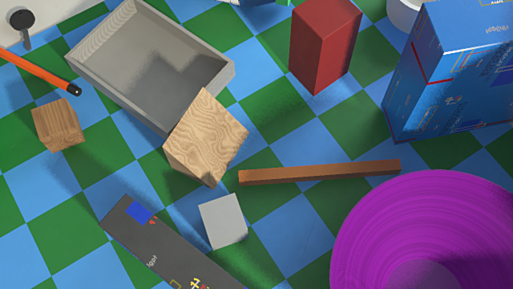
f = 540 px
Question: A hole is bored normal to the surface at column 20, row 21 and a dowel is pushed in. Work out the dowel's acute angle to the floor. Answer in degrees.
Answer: 90°

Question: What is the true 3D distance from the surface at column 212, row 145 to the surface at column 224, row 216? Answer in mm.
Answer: 75 mm

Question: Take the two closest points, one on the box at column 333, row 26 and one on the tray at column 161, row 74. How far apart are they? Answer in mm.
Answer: 55 mm

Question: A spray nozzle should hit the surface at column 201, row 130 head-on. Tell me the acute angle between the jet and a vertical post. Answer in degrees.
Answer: 46°

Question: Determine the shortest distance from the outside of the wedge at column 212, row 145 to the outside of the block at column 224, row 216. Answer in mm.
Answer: 21 mm

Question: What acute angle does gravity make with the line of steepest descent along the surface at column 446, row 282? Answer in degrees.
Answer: 90°

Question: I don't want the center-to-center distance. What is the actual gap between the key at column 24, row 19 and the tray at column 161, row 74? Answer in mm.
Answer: 55 mm

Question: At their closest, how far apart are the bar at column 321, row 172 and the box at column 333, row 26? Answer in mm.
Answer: 79 mm

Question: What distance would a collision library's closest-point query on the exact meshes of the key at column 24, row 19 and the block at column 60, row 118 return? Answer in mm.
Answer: 92 mm

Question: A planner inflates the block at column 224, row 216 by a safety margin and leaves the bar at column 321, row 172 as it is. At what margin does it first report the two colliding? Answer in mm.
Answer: 18 mm

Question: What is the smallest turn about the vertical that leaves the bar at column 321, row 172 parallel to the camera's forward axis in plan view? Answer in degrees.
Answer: 88°

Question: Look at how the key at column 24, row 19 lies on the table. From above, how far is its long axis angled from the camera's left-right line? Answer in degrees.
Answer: 55°

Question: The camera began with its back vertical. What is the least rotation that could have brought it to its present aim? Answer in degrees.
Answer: 66°

